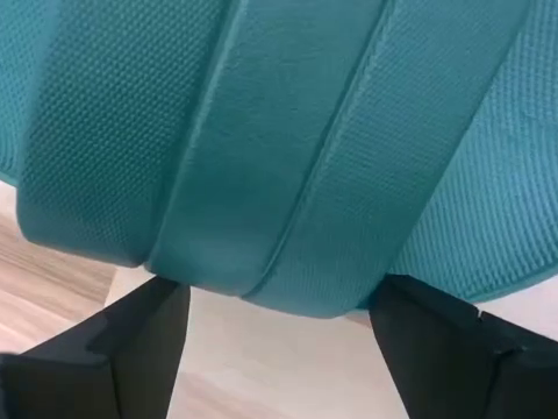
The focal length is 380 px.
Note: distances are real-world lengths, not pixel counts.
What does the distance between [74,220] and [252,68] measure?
1.78 inches

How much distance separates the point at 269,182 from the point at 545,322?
11.1 cm

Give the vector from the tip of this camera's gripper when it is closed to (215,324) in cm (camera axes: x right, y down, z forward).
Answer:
(-2.2, 2.1, 2.0)

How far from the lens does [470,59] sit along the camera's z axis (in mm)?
74

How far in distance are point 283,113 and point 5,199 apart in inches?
4.42

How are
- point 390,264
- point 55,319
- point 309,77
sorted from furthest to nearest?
point 55,319 > point 390,264 > point 309,77

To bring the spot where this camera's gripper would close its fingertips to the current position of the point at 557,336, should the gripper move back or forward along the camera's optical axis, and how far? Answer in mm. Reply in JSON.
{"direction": "forward", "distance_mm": 20}

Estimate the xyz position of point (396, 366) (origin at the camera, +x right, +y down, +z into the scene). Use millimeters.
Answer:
(27, 37, 91)

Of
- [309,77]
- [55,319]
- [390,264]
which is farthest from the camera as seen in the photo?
[55,319]

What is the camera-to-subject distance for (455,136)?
0.258 ft

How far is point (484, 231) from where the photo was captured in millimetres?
98

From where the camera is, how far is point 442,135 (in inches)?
3.06

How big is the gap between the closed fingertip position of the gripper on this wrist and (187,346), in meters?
0.049

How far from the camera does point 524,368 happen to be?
0.057 metres

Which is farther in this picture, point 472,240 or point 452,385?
point 472,240

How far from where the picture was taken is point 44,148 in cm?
6.4

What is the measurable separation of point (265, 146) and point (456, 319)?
4.8cm

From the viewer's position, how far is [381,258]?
8.7 centimetres

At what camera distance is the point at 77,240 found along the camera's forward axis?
74mm

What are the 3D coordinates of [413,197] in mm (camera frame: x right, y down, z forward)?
(28, -3, 82)

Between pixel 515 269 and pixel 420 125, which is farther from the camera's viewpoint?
pixel 515 269

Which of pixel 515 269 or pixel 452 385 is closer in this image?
pixel 452 385

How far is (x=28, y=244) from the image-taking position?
12.6 centimetres

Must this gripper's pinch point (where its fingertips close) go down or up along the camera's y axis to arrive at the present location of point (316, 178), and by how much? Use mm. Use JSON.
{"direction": "up", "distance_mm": 25}

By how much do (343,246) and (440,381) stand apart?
1.24 inches

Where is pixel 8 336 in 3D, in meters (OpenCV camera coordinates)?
(-0.102, 0.048, 0.131)

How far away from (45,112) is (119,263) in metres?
0.035
